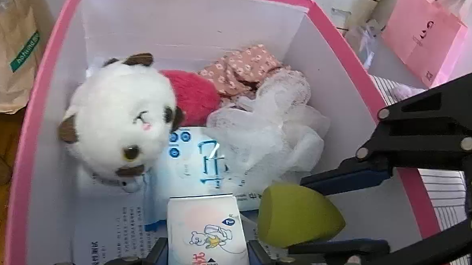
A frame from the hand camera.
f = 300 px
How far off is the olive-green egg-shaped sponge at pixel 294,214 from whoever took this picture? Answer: 162 mm.
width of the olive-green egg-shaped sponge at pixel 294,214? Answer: 32 mm.
